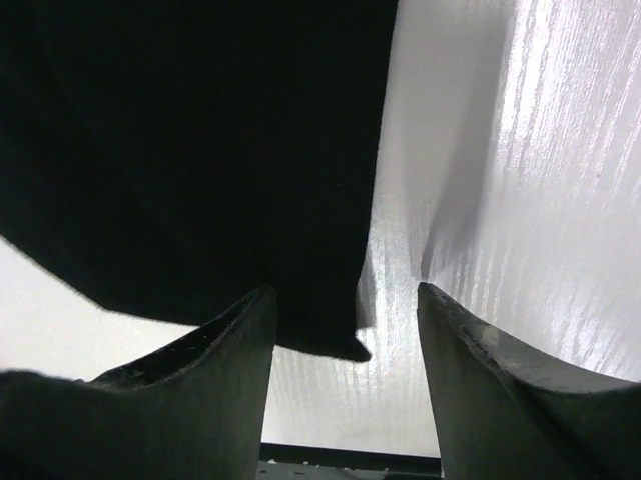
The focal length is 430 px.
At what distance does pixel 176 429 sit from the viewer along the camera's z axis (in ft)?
0.207

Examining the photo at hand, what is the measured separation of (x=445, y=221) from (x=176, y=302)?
111 mm

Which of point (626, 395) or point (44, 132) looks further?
point (44, 132)

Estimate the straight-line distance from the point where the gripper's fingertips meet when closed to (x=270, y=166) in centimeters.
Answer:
5.0

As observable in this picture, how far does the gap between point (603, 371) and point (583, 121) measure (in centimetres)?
11.5

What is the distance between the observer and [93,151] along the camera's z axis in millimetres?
139

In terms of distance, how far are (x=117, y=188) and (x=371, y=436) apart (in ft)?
0.580

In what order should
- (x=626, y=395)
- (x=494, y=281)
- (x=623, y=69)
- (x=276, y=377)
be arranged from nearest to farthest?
(x=626, y=395) → (x=623, y=69) → (x=494, y=281) → (x=276, y=377)

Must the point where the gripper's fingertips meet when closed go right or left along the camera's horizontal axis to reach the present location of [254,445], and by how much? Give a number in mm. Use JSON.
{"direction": "left", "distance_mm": 26}

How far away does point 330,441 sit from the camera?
0.242 m

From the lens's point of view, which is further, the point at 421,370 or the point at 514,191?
the point at 421,370

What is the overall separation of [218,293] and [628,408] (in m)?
0.148

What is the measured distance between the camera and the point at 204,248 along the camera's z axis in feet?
0.514

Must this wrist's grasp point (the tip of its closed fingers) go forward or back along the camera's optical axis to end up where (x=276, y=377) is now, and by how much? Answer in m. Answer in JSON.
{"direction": "forward", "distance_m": 0.060}

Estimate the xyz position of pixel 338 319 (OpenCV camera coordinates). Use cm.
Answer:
(0.7, 3.2, 17.3)

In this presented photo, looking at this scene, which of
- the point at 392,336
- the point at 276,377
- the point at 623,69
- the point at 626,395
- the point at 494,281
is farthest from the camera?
the point at 276,377

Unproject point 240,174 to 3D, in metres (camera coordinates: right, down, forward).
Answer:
(-0.025, -0.020, 0.136)

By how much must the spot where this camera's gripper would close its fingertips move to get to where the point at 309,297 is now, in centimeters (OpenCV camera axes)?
(-1.3, 0.4, 1.7)

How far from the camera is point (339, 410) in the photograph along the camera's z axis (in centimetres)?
21.9

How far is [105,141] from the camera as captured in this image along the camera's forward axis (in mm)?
136

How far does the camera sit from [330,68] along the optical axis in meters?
0.111

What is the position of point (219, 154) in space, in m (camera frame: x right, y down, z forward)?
(-0.030, -0.026, 0.133)

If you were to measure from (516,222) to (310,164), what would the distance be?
0.067 metres

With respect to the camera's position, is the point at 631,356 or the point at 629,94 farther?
the point at 631,356

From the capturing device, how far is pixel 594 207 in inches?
4.91

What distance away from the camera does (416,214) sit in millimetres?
137

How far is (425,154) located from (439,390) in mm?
65
